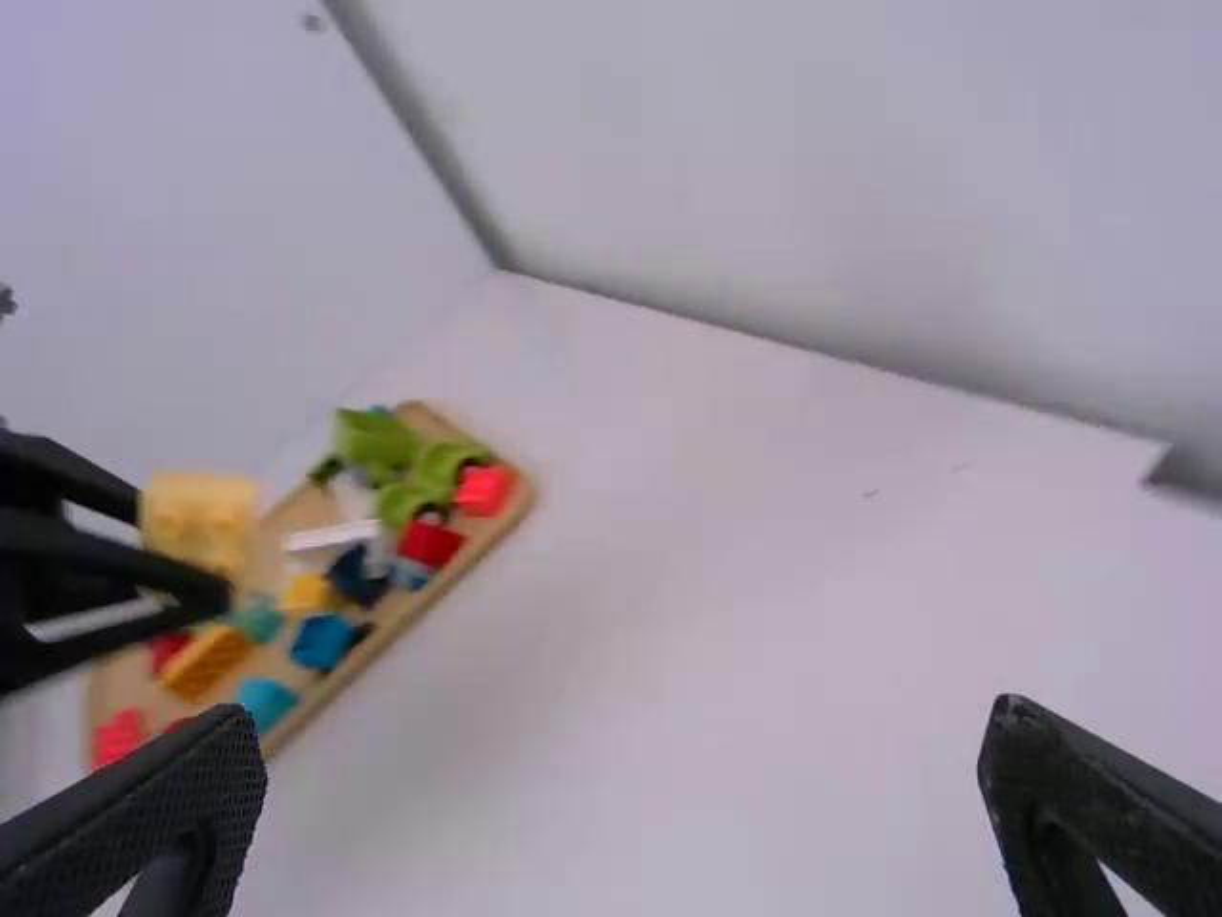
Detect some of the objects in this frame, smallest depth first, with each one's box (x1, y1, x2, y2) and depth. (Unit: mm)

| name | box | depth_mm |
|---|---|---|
| blue block | [290, 613, 357, 671] | 501 |
| blue block | [390, 558, 435, 590] | 529 |
| blue block | [327, 544, 390, 608] | 530 |
| red block | [397, 520, 466, 569] | 531 |
| red block | [453, 466, 512, 516] | 550 |
| red block | [94, 709, 145, 770] | 558 |
| white block | [283, 520, 382, 571] | 572 |
| green toy | [376, 478, 453, 531] | 575 |
| green toy | [412, 441, 493, 502] | 586 |
| green toy | [334, 409, 422, 487] | 631 |
| wooden tray | [86, 401, 533, 770] | 640 |
| green toy | [307, 455, 344, 487] | 684 |

